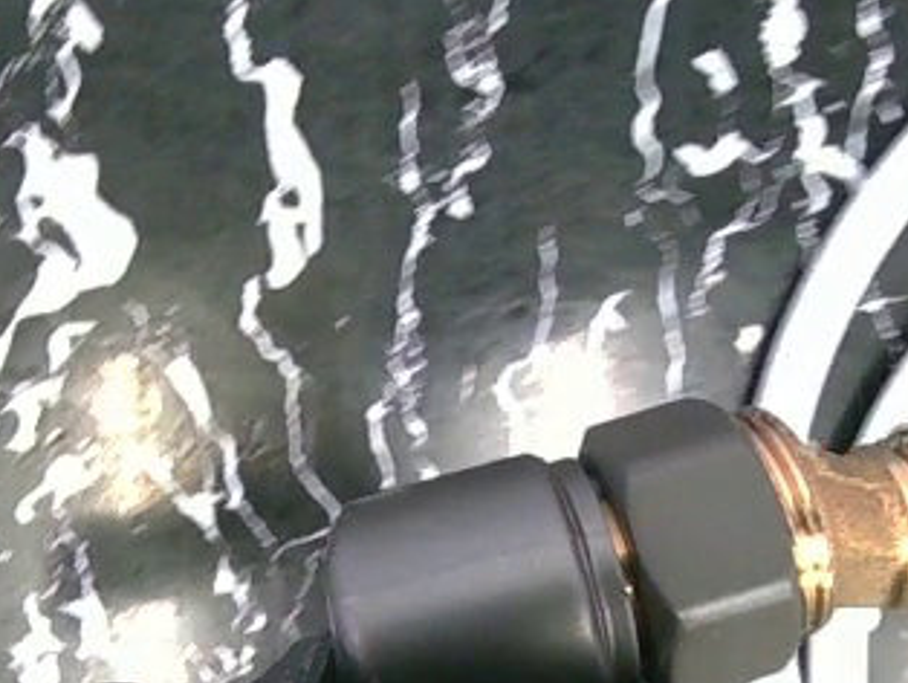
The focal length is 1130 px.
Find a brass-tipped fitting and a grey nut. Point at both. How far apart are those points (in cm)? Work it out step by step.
Brass-tipped fitting: at (883, 516), depth ≈ 11.7 cm
Grey nut: at (678, 467), depth ≈ 11.0 cm
Gap across the image ≈ 2.3 cm
Depth gap = 11.7 − 11.0 = 0.7 cm
Straight-line distance = √(gap across the image² + depth gap²) = √(2.3² + 0.7²) = 2.4 cm
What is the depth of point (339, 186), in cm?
27.8
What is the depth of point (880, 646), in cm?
32.3
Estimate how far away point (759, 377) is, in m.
0.302
